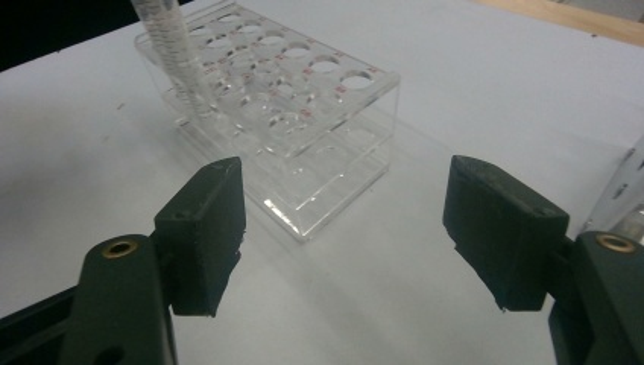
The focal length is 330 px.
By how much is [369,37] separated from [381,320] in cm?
27.8

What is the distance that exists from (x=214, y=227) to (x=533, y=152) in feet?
0.745

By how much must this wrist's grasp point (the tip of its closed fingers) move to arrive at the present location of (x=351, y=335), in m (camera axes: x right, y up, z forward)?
(0.006, -0.067, 0.047)

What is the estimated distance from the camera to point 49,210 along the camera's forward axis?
0.220 metres

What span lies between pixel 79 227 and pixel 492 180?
0.776 feet

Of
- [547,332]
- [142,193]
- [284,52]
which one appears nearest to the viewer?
[547,332]

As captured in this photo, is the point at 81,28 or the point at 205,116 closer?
the point at 205,116

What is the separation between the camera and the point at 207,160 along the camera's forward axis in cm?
24.0

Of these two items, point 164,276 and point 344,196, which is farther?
point 344,196

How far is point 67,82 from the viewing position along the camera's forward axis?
31.9 centimetres

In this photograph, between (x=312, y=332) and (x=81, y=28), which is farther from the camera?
(x=81, y=28)

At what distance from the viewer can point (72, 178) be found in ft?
0.780

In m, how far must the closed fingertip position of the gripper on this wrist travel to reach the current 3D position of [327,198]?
0.096

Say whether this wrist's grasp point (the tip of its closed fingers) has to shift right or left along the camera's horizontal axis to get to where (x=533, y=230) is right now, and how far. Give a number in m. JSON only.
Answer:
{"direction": "right", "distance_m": 0.036}

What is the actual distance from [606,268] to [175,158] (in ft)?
0.808

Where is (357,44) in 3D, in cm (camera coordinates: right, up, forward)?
(3.6, 13.7, 32.9)

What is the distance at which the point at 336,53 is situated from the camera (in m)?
0.190

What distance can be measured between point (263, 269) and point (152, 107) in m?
0.191

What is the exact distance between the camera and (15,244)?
0.672 ft

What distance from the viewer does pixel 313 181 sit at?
179 millimetres

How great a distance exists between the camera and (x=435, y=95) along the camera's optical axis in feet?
0.888

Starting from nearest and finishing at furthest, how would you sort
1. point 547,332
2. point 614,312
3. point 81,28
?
1. point 614,312
2. point 547,332
3. point 81,28

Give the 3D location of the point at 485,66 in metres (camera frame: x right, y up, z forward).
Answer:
(0.146, 0.103, 0.292)

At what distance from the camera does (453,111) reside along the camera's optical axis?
0.842 feet

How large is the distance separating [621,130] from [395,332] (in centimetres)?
22.0

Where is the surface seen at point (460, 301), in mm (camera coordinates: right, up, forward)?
(70, -60, 166)

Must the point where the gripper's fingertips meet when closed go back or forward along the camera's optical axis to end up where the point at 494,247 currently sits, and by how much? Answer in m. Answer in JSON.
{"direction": "back", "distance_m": 0.032}
